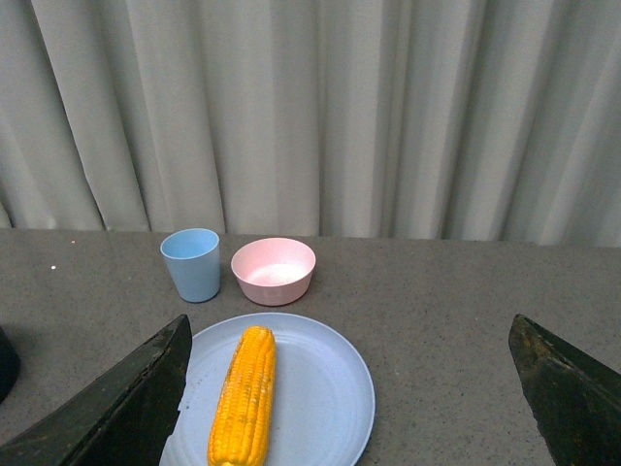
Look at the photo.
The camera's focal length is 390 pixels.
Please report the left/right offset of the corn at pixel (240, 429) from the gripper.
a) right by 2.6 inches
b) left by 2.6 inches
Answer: b
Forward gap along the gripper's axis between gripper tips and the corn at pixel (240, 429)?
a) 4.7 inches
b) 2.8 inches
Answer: a
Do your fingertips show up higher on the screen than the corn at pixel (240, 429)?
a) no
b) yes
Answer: b
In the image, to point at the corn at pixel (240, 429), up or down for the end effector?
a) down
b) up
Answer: a
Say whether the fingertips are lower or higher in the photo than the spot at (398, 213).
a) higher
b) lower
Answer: b
